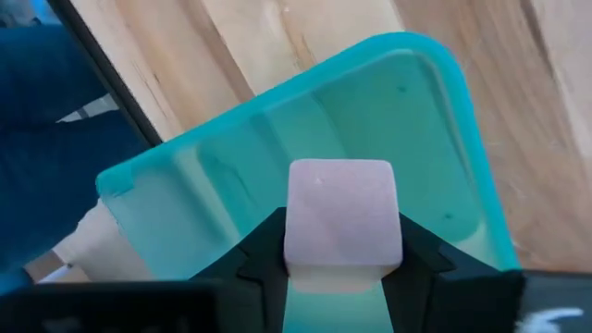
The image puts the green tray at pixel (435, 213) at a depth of 164 mm.
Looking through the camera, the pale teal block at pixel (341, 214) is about 80 mm away.
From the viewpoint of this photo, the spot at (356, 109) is 156 mm away.
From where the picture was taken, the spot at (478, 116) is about 136 mm away.
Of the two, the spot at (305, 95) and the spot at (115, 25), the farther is the spot at (115, 25).
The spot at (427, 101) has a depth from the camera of 141 mm.
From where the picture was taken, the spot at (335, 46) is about 147 mm away.
